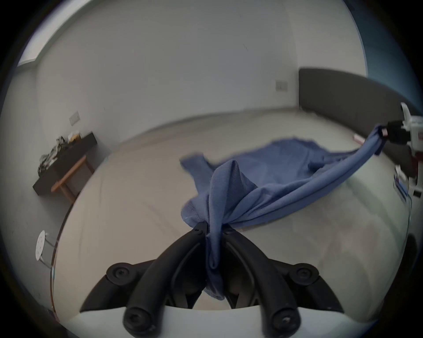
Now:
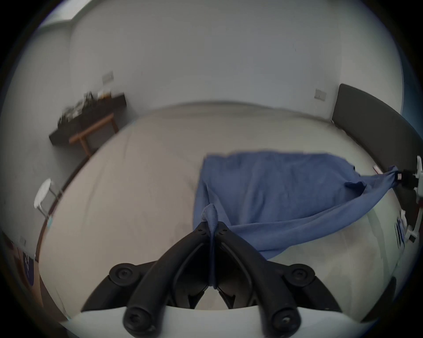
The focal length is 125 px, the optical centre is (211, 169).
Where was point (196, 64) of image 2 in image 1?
[153, 88]
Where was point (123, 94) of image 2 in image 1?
[91, 133]
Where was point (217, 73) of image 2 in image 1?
[175, 92]
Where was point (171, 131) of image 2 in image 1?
[139, 163]
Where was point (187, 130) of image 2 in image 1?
[153, 158]
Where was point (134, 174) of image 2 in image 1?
[110, 215]
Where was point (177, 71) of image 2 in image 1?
[136, 100]
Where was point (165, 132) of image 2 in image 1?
[134, 165]
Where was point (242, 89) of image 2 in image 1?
[202, 101]
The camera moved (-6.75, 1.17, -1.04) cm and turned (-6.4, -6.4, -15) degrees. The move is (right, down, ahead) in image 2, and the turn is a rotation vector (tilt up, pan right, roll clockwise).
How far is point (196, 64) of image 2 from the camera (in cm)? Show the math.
In image 1: (153, 88)
Lens distortion: too large to triangulate
Depth by eye ≈ 78.8 cm
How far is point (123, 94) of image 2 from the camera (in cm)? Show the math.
In image 1: (91, 133)
Lens distortion: too large to triangulate
Depth by eye ≈ 91.9 cm
